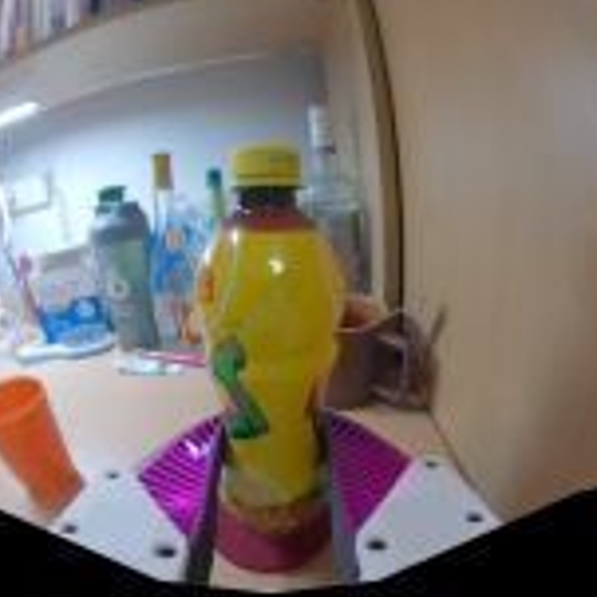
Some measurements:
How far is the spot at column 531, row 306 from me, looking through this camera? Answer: Looks like 16.1cm.
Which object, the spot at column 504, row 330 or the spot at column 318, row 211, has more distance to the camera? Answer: Probably the spot at column 318, row 211.
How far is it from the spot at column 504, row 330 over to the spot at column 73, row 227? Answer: Estimated: 85.6cm.
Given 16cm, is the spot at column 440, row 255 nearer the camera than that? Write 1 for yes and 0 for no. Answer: 0
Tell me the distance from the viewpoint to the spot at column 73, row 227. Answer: Close to 68.9cm.
